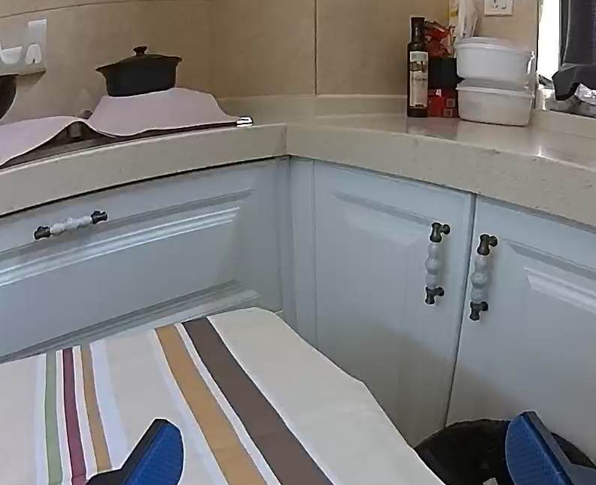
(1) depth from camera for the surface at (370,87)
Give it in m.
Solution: I'd say 1.014 metres.
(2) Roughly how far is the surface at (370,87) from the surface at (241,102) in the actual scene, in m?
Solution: Somewhere around 0.352 metres.
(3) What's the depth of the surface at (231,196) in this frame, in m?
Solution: Around 0.815 metres.
